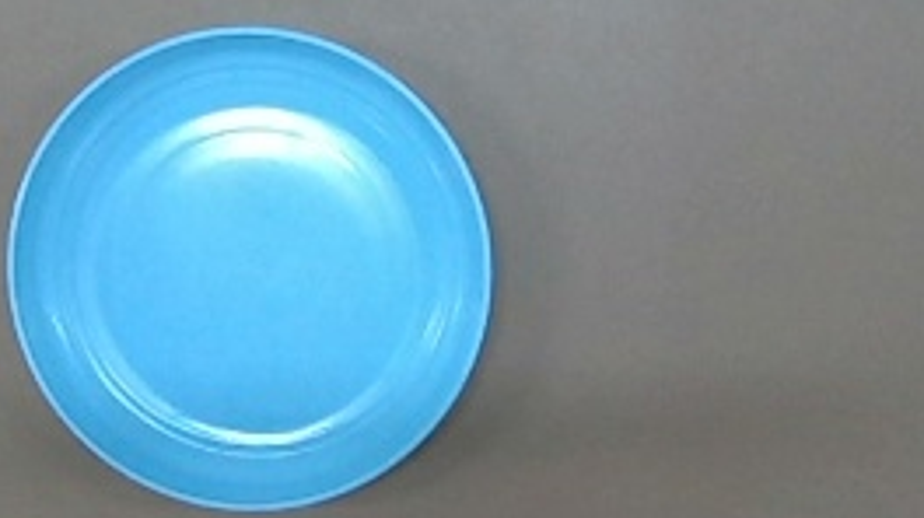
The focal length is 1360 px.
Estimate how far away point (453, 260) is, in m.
0.559
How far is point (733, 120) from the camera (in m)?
0.563
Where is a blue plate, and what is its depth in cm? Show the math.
Location: (250, 267)
Edges: (8, 269), (488, 269)
Size in pixels = 488 - 8 = 480 px
Actual size: about 19.6 cm
Depth = focal length * actual size / size in pixels = 1360 * 19.6 / 480 = 55.5 cm
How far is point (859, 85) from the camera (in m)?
0.560
